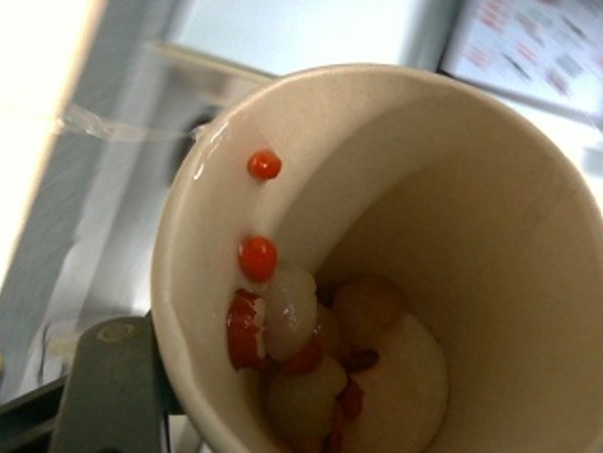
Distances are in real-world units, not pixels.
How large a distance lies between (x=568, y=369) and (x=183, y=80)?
6.265ft

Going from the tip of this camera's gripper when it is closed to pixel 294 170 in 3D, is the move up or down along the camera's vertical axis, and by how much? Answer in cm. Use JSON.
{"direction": "up", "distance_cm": 2.1}

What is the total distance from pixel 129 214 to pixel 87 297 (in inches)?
14.19

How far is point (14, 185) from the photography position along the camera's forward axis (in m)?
0.413

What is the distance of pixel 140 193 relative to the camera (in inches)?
69.43

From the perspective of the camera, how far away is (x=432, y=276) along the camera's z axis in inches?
5.38

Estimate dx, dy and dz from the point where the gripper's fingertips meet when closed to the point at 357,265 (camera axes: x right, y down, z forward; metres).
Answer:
(0.006, 0.008, 0.045)

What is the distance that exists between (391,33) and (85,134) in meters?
1.068

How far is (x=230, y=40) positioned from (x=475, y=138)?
1.558 metres

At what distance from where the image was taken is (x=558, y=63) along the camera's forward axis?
1.306 metres

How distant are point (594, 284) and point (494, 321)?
0.114ft

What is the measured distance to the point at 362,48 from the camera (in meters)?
1.405

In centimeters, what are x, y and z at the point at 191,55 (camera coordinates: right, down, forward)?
(-39.8, -62.1, 151.2)

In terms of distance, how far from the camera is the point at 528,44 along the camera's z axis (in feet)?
4.321

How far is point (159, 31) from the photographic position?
1.519m

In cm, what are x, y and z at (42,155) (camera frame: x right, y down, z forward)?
(-26.4, -7.2, 43.3)

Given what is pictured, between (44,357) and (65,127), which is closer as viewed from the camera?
(65,127)

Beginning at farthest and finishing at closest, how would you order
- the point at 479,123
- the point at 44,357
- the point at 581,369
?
the point at 44,357
the point at 479,123
the point at 581,369

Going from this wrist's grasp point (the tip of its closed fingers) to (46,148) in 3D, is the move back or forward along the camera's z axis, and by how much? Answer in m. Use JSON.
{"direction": "forward", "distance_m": 0.322}

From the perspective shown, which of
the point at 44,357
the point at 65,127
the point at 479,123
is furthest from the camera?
the point at 44,357

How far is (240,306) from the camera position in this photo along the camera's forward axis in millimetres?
97

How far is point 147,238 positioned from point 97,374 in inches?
78.29

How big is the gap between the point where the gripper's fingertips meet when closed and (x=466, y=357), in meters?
0.047

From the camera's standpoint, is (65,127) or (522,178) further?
(65,127)

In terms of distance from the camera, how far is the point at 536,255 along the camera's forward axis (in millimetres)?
84

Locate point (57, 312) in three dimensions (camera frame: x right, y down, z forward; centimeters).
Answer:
(-86.8, 30.7, 151.1)

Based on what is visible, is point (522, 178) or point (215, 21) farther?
point (215, 21)
